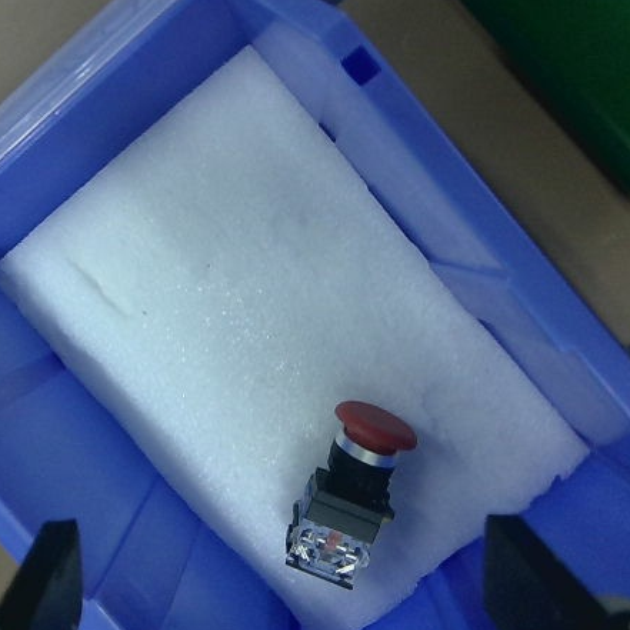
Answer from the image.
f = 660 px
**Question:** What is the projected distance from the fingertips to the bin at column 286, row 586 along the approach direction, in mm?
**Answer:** 160

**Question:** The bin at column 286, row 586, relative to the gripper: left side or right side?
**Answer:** right

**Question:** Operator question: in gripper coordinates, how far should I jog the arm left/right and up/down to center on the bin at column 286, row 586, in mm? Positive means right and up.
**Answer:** (17, -106)

